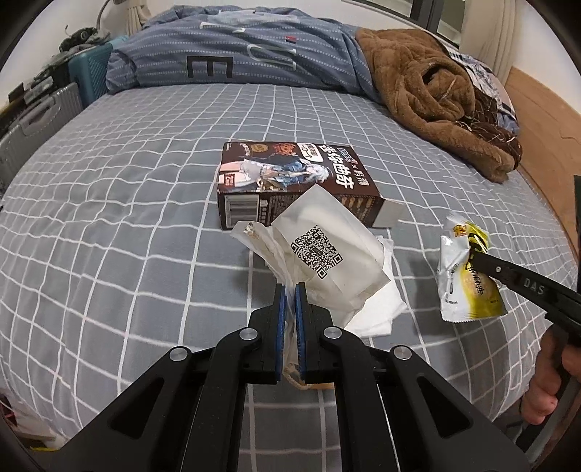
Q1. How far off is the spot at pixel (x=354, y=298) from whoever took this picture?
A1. 11.7 cm.

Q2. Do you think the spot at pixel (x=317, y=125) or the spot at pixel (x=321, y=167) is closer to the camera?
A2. The spot at pixel (x=321, y=167).

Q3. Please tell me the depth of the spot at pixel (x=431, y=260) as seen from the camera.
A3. 21.7 cm.

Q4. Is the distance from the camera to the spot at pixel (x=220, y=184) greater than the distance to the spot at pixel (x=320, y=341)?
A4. Yes.

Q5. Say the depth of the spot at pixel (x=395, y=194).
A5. 27.7 cm.

